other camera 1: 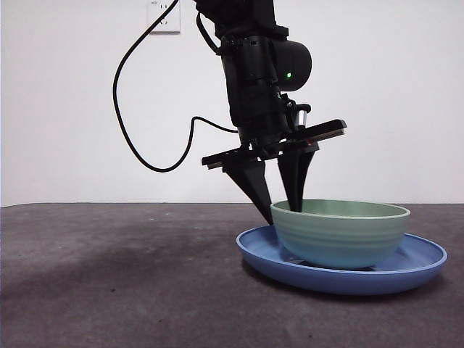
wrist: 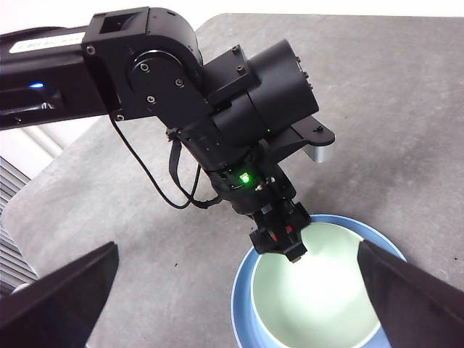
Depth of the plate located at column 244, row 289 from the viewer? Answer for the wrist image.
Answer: 15.5 inches
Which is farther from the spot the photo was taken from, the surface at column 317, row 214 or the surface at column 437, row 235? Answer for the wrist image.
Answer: The surface at column 317, row 214
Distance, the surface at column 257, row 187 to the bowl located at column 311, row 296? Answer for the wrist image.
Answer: 6.3 inches
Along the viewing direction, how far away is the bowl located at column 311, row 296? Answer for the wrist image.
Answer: 14.4 inches
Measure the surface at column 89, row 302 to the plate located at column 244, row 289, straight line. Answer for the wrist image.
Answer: 12.3 inches
